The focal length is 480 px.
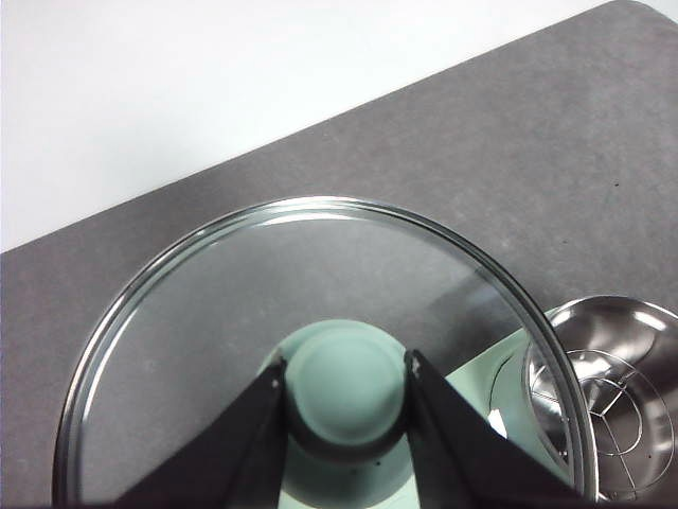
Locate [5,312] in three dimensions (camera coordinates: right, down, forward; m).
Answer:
(-0.349, 0.059, 0.495)

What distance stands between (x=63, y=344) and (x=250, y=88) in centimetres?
33.3

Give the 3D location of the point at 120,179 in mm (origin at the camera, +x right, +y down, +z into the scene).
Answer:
(-255, -85, 543)

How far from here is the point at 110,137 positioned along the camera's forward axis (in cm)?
49.4

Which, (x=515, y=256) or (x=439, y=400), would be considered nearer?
(x=439, y=400)

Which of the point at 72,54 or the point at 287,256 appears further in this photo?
the point at 287,256

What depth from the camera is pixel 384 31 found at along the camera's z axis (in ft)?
1.97

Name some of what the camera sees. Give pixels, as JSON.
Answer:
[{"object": "glass lid", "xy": [318, 276]}]

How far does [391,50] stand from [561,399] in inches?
22.49

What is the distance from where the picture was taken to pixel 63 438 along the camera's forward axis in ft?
0.45

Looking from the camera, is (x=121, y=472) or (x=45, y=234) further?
(x=45, y=234)

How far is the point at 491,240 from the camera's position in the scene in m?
0.57

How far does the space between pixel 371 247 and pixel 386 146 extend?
18.1 cm

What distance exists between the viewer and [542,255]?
21.95 inches

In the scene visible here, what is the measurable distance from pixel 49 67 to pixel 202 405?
1.072 ft

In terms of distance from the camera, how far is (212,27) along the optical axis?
0.47 meters

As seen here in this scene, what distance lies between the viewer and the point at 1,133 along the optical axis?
42.7cm

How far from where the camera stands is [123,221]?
557 millimetres
